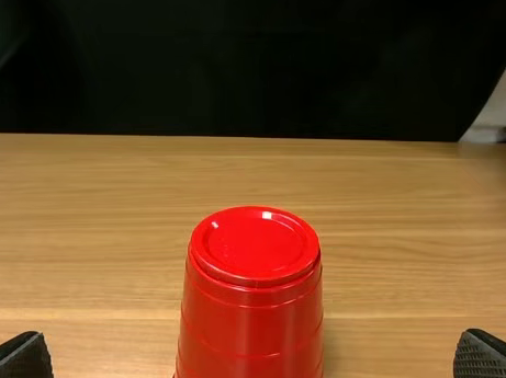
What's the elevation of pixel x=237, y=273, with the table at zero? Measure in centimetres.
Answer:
About 11.3 cm.
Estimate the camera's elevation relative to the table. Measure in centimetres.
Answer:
About 23.1 cm.
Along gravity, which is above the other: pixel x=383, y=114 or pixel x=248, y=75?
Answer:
Pixel x=248, y=75.
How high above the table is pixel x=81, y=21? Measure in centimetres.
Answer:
About 14.3 cm.
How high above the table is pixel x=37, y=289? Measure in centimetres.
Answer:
About 0.0 cm.
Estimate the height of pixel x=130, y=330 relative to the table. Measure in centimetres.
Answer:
About 0.0 cm.
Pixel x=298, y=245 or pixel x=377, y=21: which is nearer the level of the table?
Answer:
Pixel x=298, y=245.
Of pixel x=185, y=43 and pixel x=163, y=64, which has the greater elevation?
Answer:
Pixel x=185, y=43.
